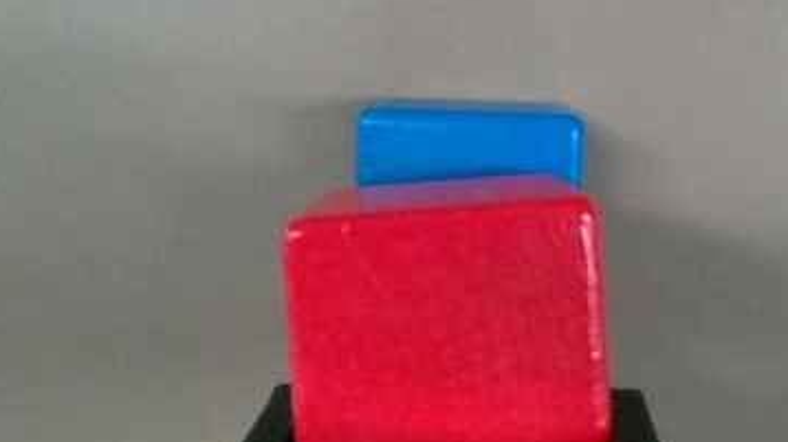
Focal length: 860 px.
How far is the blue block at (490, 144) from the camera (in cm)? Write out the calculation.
True size: about 4.8 cm
Edges: (357, 144), (582, 144)
Apparent size = 582 - 357 = 225 px
Distance = focal length * true size / apparent size = 860 * 4.8 / 225 = 18.3 cm
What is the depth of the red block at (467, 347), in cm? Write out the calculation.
True size: about 4.8 cm
Edges: (292, 359), (604, 338)
Apparent size = sqrt((604 - 292)^2 + (359 - 338)^2) = 313 px
Distance = focal length * true size / apparent size = 860 * 4.8 / 313 = 13.2 cm
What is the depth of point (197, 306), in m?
0.234
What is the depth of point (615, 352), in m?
0.238
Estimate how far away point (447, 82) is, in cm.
23.0
